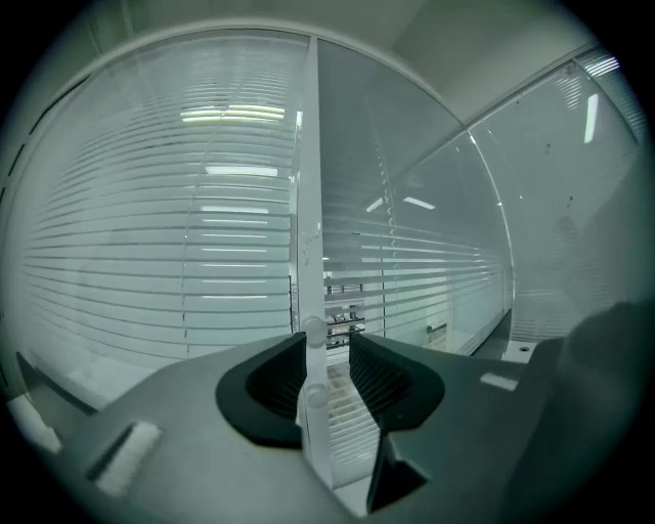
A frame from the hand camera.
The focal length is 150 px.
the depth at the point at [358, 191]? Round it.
27 centimetres

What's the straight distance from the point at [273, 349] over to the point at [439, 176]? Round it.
59 centimetres

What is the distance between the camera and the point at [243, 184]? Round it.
19 centimetres

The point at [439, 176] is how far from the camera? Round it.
39 centimetres

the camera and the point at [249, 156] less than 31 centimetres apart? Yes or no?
yes

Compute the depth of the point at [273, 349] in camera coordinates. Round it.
7 centimetres

